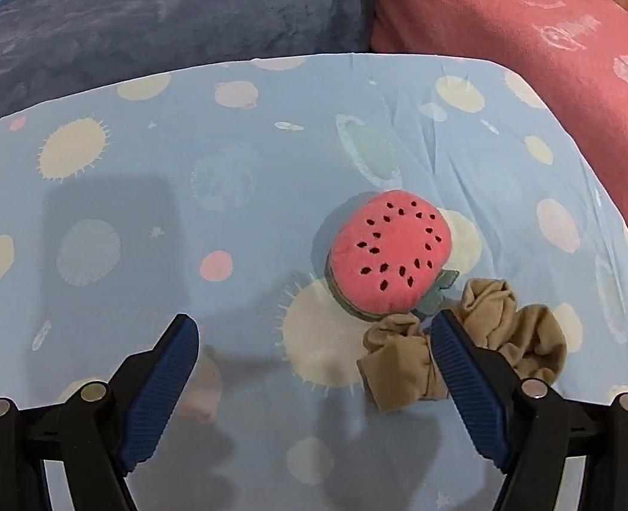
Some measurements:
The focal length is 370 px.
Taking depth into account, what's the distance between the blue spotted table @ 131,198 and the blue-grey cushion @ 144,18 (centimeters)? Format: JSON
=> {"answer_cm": 28}
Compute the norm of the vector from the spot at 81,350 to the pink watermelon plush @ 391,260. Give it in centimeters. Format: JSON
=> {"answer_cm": 18}
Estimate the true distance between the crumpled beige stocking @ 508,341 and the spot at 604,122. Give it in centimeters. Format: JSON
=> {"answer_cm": 33}
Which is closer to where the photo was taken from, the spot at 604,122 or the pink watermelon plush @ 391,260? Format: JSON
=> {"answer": "pink watermelon plush @ 391,260"}
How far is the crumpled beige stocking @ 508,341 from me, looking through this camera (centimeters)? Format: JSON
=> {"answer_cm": 16}
